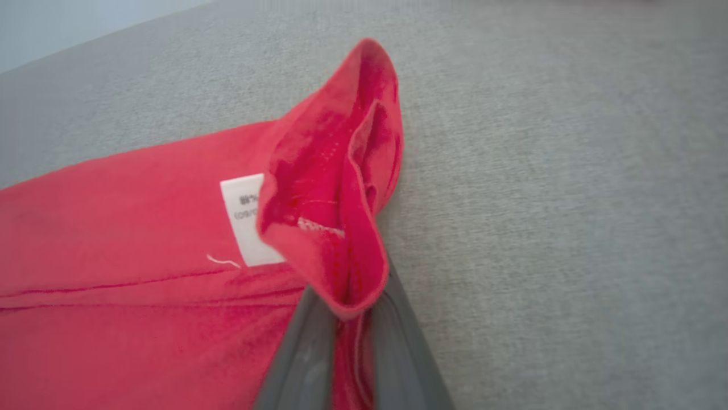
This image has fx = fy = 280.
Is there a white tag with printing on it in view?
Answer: Yes, there is one.
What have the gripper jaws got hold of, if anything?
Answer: The edge of a red cloth item
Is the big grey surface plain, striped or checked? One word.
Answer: Plain
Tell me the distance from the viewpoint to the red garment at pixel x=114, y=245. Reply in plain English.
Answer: That's 12.8 centimetres.
